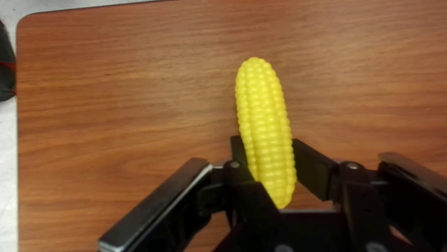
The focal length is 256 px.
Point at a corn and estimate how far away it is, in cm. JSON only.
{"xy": [263, 115], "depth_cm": 15.5}
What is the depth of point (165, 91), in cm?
19.9
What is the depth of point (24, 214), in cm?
19.2
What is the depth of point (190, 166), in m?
0.125
